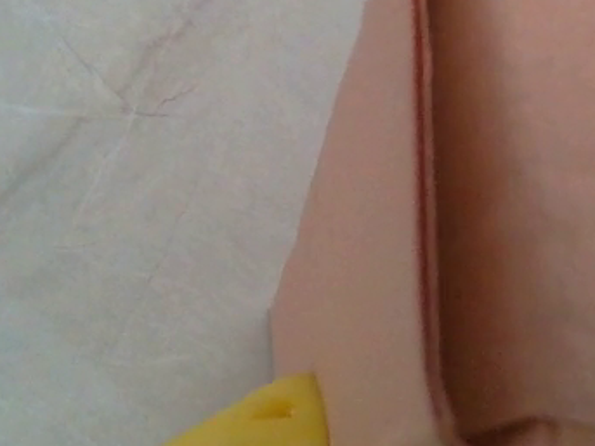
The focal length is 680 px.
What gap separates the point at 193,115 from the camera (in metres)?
0.15

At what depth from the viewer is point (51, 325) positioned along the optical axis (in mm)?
127

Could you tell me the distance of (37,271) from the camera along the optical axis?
5.13 inches

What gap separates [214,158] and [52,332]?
4.6 cm

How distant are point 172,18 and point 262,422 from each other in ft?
0.35

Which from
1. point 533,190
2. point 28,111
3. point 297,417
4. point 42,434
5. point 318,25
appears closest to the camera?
point 533,190

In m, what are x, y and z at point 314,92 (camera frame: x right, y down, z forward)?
(0.004, -0.030, 0.155)

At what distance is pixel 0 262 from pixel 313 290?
67 mm

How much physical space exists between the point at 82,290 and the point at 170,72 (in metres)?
0.05

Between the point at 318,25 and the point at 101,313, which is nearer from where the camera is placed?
the point at 101,313

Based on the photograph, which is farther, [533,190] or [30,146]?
[30,146]

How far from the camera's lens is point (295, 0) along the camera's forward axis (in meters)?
0.16

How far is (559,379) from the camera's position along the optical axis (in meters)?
0.05

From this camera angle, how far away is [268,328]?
0.437 ft

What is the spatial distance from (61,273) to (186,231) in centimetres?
2.4

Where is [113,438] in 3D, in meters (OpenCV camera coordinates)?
(-0.031, 0.036, 0.122)

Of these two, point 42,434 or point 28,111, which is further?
point 28,111

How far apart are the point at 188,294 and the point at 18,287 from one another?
3.0cm

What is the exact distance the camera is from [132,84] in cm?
14.9

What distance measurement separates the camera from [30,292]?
0.423 feet

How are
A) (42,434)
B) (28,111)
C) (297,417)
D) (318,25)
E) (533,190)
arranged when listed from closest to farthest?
(533,190) → (297,417) → (42,434) → (28,111) → (318,25)

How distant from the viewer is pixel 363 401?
0.07 m

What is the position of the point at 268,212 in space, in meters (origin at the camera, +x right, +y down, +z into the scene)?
(-0.006, -0.002, 0.142)
